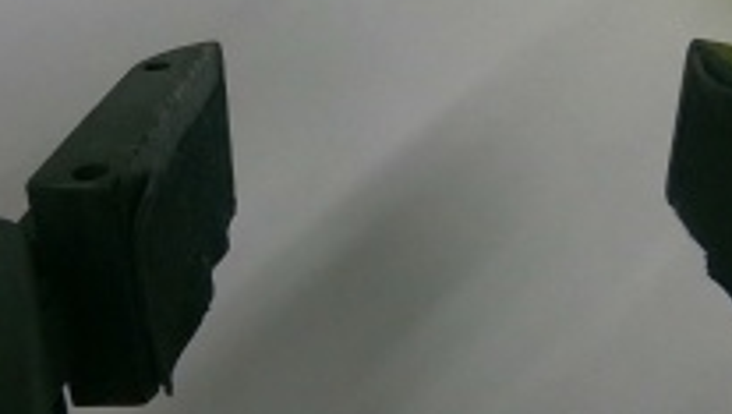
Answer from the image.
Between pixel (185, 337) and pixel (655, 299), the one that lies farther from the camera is pixel (655, 299).
